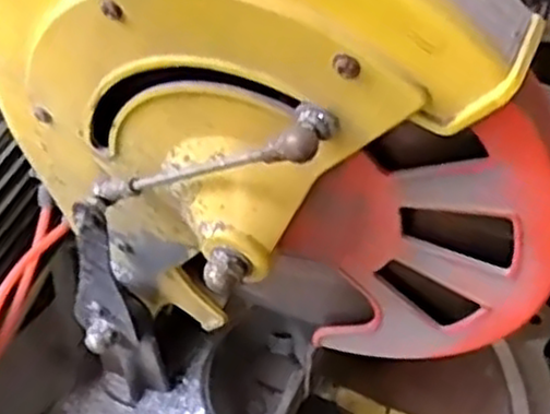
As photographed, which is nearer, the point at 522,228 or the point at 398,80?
the point at 398,80

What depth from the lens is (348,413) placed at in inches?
26.35

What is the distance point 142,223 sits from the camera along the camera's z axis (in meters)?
0.495

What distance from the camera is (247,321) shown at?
687mm

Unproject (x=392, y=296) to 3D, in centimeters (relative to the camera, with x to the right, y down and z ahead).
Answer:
(7.1, 5.4, 46.9)

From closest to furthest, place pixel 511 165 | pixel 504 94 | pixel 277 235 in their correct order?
pixel 504 94
pixel 511 165
pixel 277 235

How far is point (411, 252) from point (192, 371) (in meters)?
0.300

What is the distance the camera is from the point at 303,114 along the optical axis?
345mm

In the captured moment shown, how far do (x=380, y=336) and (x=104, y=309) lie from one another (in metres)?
0.188

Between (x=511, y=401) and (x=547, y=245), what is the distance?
1.113 feet

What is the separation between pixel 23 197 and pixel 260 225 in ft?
0.822

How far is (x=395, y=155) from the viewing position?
1.288 ft

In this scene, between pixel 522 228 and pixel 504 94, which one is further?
pixel 522 228

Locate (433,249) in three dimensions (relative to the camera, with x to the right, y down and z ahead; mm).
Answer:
(85, 23, 418)

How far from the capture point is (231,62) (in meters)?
0.350

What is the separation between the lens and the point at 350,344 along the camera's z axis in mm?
534

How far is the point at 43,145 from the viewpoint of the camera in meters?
0.476

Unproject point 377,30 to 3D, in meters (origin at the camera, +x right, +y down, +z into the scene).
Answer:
(0.040, -0.068, 0.311)

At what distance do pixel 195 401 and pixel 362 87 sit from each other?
389 mm

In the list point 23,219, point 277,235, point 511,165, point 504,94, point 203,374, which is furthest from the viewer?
point 203,374

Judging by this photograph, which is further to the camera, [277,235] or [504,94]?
[277,235]

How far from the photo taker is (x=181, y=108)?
0.390 m

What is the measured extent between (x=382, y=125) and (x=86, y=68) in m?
0.151
